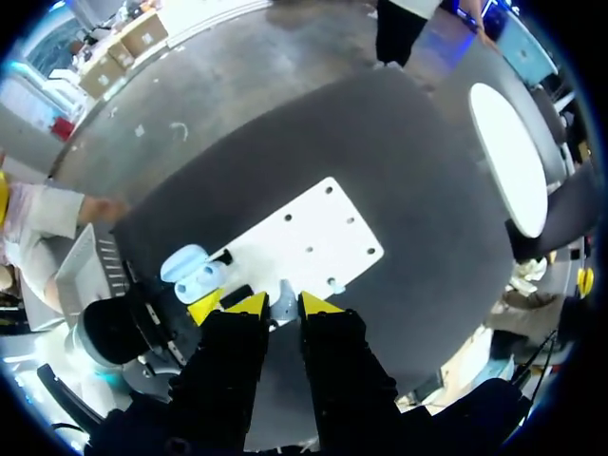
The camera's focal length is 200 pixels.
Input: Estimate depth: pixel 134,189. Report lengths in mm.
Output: Approximately 1161 millimeters
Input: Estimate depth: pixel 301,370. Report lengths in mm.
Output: Approximately 282 millimeters
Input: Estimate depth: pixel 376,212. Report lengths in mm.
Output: Approximately 320 millimeters
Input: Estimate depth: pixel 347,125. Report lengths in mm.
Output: Approximately 346 millimeters
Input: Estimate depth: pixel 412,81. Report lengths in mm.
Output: Approximately 360 millimeters
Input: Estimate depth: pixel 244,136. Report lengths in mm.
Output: Approximately 351 millimeters
